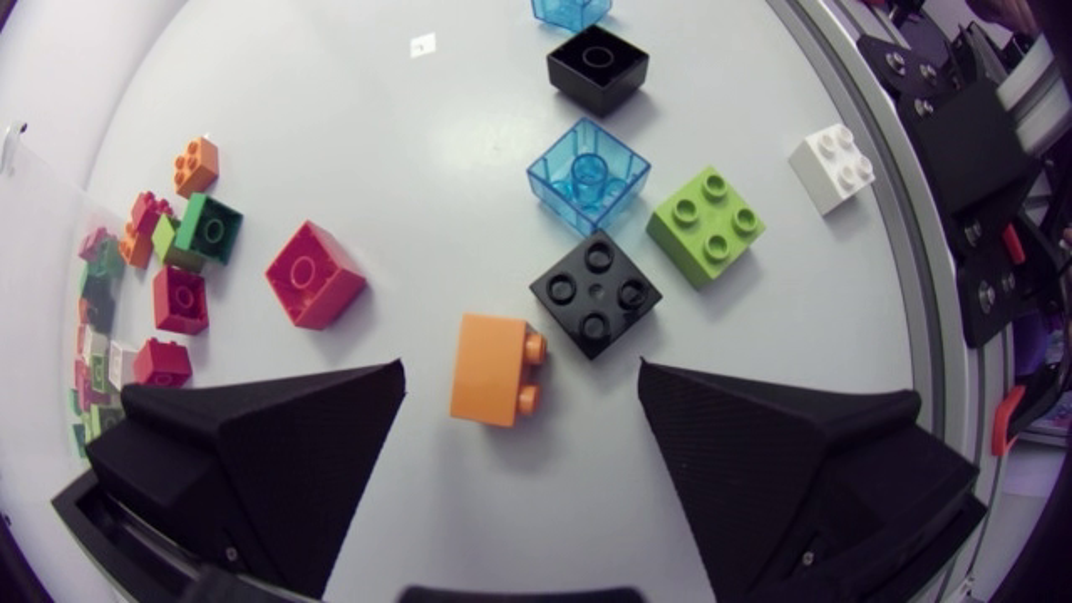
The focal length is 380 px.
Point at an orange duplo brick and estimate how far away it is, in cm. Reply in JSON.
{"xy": [499, 345], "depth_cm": 10.7}
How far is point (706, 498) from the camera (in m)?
0.065
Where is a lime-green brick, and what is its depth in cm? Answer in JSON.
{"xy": [706, 225], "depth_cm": 11.9}
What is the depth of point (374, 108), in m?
0.176
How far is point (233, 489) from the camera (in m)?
0.037
